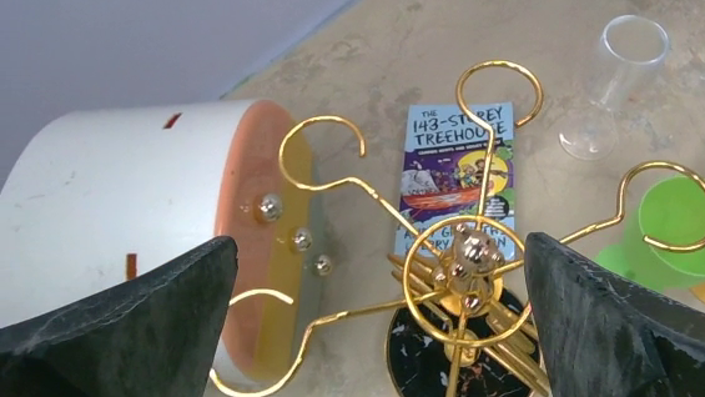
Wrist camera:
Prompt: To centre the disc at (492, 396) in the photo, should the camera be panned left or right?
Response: right

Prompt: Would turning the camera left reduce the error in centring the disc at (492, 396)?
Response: no

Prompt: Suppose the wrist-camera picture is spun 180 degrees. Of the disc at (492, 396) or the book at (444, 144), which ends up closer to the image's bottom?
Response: the book

